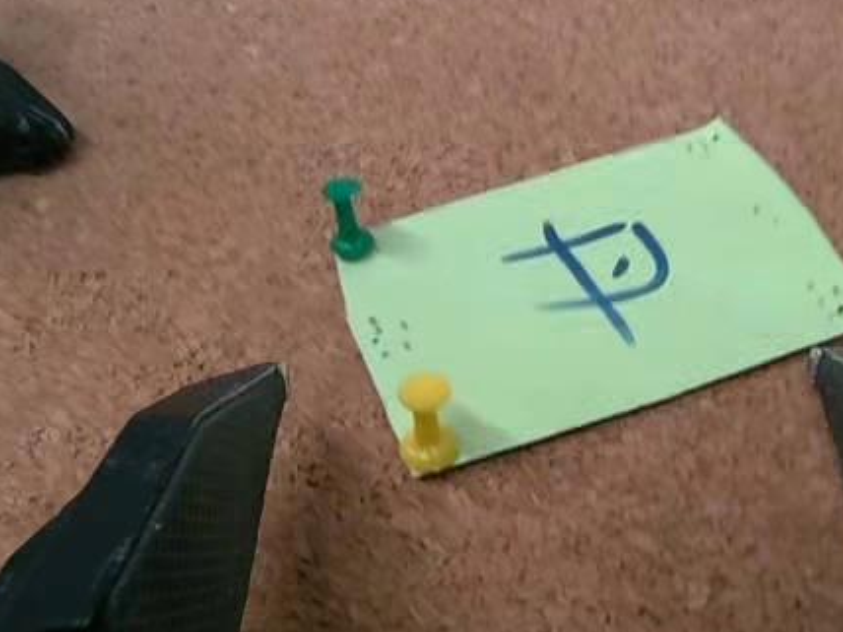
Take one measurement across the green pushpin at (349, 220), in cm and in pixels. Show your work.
True size ~ 1.4 cm
Opposite edges: (343, 178), (356, 260)
Apparent size = sqrt((356 - 343)**2 + (260 - 178)**2) = 83 px
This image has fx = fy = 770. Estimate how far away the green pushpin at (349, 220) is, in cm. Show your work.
Depth = focal length * true size / apparent size = 770 * 1.4 / 83 = 13.0 cm
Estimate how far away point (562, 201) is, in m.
0.137
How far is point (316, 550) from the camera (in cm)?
10.1
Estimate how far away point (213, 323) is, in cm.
12.9
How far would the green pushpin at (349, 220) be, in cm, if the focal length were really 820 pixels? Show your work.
Depth = focal length * true size / apparent size = 820 * 1.4 / 83 = 13.8 cm
